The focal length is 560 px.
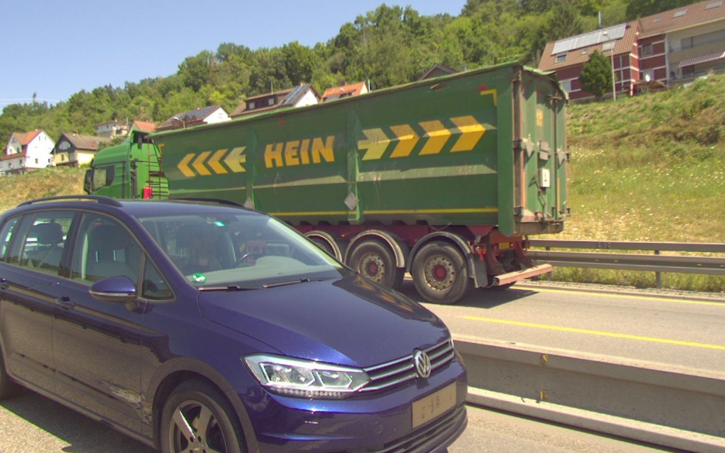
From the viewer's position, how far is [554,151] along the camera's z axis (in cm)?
841

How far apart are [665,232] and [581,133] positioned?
12.9 m

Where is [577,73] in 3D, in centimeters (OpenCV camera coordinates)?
(307, -216, 843)

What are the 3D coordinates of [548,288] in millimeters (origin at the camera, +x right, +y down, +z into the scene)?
(3368, 1101, 10761)

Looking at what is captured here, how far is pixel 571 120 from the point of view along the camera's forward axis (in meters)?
8.33

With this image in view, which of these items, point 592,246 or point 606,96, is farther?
point 592,246

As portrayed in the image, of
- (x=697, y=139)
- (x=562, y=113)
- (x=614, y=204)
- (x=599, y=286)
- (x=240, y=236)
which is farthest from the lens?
(x=697, y=139)

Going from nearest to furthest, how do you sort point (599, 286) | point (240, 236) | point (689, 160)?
point (240, 236) → point (599, 286) → point (689, 160)

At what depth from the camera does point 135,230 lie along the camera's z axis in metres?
4.84

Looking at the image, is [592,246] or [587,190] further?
[592,246]

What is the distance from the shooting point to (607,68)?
31.0 feet

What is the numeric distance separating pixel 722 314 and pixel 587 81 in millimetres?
3738

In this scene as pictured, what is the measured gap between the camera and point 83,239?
357 cm

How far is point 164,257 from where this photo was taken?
16.3ft

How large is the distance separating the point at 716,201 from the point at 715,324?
58.1 feet

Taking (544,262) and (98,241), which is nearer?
(98,241)

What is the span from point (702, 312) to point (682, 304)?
752 millimetres

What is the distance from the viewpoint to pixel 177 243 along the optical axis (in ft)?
16.8

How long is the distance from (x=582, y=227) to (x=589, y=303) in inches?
56.6

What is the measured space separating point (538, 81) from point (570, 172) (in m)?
1.41

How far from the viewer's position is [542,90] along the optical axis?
8.19 metres

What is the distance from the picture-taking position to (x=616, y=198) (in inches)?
400

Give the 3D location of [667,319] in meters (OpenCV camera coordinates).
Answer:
(4.09, 1.21, 8.11)
